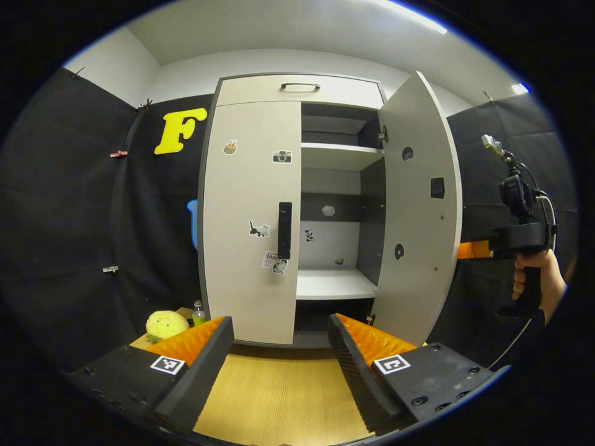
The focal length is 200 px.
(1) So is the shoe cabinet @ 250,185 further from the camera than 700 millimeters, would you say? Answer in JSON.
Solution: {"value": false}
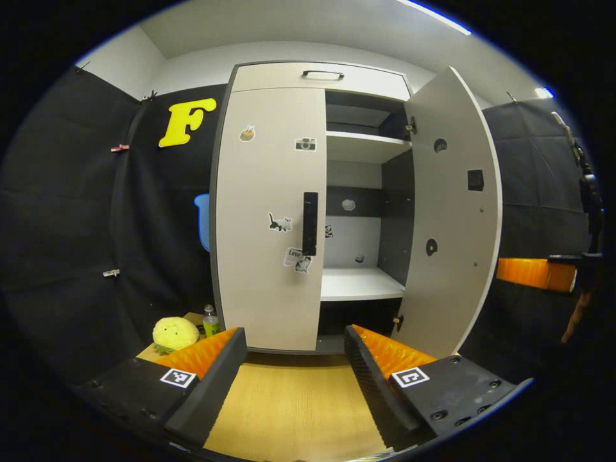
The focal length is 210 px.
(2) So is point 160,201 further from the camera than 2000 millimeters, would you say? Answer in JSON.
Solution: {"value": false}
